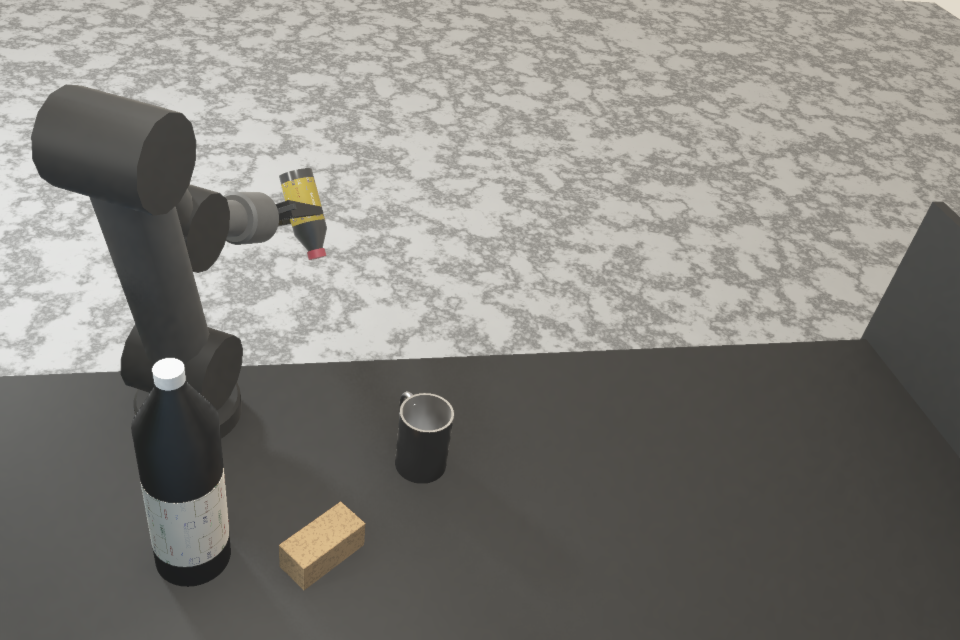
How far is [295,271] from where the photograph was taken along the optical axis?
9.564ft

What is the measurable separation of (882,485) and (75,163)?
1.159m

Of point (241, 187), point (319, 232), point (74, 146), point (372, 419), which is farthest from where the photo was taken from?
point (241, 187)

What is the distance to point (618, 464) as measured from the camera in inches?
50.44

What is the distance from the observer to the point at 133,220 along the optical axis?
0.938 meters

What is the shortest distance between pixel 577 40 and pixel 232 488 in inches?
160.55

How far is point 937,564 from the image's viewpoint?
1.212 m

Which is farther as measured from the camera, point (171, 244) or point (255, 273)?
point (255, 273)

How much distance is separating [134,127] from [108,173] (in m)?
0.052

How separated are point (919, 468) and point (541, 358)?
0.599 m

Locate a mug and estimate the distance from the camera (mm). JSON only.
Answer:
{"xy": [423, 446], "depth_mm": 1161}

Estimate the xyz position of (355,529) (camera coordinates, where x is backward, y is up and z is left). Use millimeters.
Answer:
(-1084, -256, 152)

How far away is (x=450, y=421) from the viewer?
1.164 meters

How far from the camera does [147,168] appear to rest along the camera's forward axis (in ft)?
2.864

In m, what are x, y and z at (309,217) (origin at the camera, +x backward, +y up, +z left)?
(-1.439, 0.166, 0.277)

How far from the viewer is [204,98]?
12.292ft

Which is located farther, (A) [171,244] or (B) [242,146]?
(B) [242,146]

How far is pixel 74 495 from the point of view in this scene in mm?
1124
